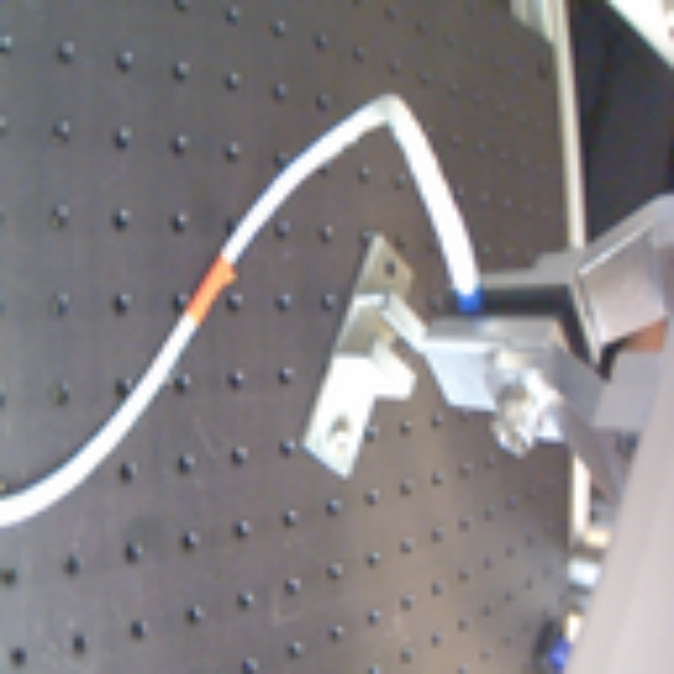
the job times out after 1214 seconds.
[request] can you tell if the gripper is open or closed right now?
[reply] it's hard to say, since the gripper's jaws aren't clearly visible in this view.
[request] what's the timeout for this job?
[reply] the timeout is 1214 seconds.
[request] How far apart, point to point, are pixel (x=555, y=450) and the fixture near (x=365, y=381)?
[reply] Roughly 194 millimeters in a straight line.
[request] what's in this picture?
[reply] a white cable with an orange band curves over a dark board full of holes, next to some silver metal parts.
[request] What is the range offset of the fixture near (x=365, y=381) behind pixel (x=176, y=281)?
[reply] by 52 millimeters
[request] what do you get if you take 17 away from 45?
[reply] 45 minus 17 is 28.
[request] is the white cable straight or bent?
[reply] bent
